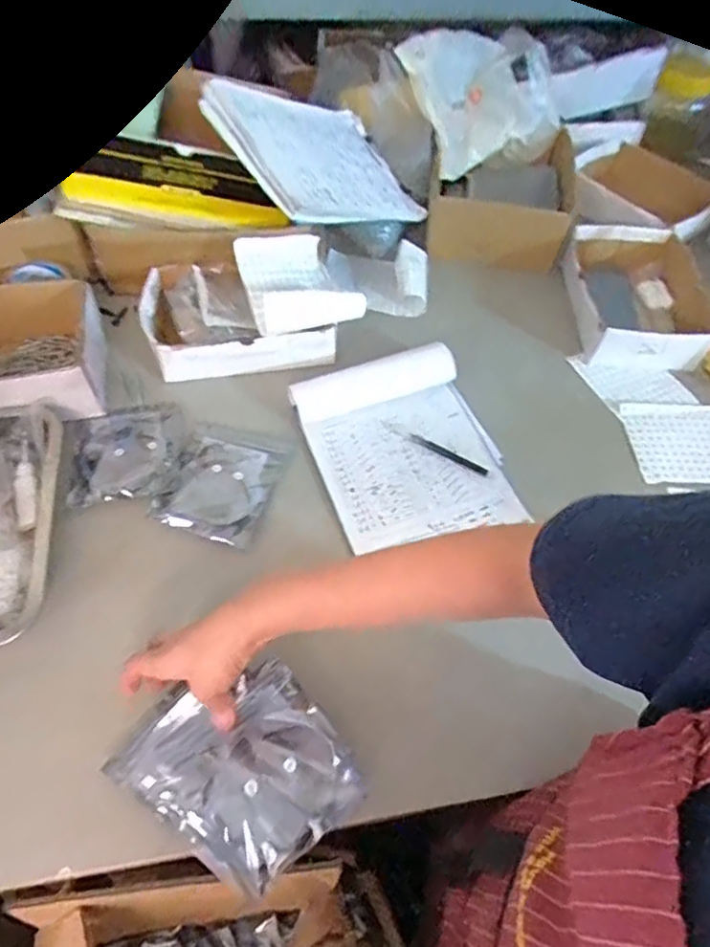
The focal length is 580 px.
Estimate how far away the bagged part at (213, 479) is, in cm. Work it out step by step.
Opposite edges: (244, 432), (195, 535)
Actual size: about 13.4 cm
Apparent size = sqrt((244 - 195)^2 + (535 - 432)^2) = 114 px
Distance from the camera = focal length * actual size / apparent size = 580 * 13.4 / 114 = 68.2 cm
